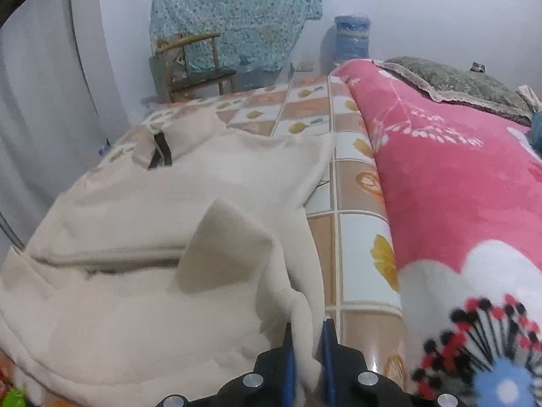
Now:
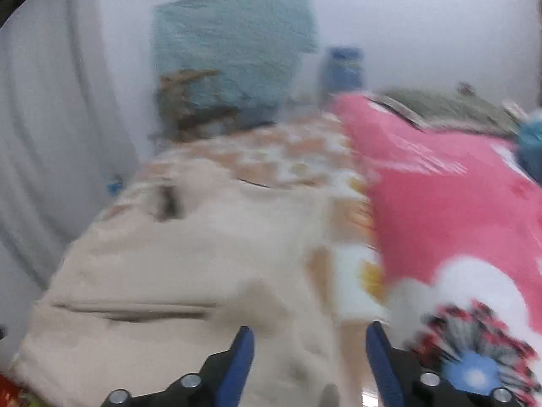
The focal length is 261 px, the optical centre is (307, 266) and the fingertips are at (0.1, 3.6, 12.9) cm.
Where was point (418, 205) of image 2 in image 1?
[437, 176]
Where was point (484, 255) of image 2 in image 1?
[514, 242]
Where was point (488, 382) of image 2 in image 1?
[520, 396]
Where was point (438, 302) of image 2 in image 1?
[468, 294]
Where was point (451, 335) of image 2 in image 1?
[484, 337]
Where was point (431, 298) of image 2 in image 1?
[458, 288]
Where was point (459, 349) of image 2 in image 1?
[492, 354]
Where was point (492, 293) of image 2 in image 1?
[525, 289]
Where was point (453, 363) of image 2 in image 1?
[483, 372]
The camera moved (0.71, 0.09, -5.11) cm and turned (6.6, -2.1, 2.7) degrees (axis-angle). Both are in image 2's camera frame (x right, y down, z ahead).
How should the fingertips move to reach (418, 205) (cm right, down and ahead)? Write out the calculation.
Match in image 1: (437, 176)
Lens distortion: too large to triangulate
Estimated depth ≈ 29.6 cm
Right of the camera ≈ 13.8 cm
Down from the camera ≈ -7.5 cm
From the fingertips = (right, down, depth) - fingertips = (13.8, -7.5, 29.6) - (0.1, 3.6, 12.9) = (13.7, -11.1, 16.7) cm
Would closing now pinch that exact spot? no
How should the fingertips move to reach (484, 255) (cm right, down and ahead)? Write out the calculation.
Match in image 1: (514, 242)
Lens distortion: too large to triangulate
Estimated depth ≈ 22.5 cm
Right of the camera ≈ 18.4 cm
Down from the camera ≈ -1.1 cm
From the fingertips = (right, down, depth) - fingertips = (18.4, -1.1, 22.5) - (0.1, 3.6, 12.9) = (18.3, -4.7, 9.6) cm
Would closing now pinch that exact spot? no
